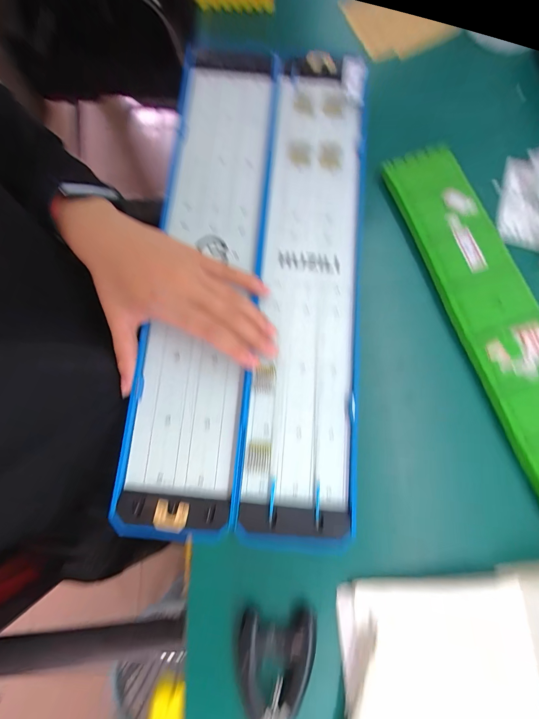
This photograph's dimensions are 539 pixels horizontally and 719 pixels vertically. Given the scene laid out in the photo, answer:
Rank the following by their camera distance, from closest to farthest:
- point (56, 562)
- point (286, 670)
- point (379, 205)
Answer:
point (286, 670) → point (379, 205) → point (56, 562)

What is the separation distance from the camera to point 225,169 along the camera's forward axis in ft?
0.961

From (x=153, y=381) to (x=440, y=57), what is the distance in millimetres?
398

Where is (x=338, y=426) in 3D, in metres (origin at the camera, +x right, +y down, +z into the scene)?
(0.054, 0.052, 0.234)

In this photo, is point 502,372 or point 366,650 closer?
point 366,650

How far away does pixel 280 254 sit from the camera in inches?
10.39

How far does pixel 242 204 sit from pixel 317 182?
74 mm

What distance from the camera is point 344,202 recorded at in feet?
0.892

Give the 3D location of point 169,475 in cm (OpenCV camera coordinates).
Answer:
(-7.6, 8.8, 22.8)

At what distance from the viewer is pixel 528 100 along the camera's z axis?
1.083 feet

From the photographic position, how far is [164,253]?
22.7cm

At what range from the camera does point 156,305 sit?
0.219 metres

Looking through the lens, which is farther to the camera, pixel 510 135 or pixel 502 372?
pixel 510 135

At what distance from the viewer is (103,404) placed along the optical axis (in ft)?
0.747

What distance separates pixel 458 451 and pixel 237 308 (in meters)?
0.219

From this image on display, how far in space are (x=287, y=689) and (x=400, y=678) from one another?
0.079m

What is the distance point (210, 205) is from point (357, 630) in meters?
0.358

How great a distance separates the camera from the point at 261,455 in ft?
0.756

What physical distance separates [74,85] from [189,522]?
1048mm

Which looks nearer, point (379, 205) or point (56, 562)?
point (379, 205)

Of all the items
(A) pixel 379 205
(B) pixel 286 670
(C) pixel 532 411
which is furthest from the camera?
(A) pixel 379 205

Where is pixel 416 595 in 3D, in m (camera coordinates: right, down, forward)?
(0.104, 0.166, 0.211)

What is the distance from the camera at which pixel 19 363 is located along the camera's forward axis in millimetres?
200
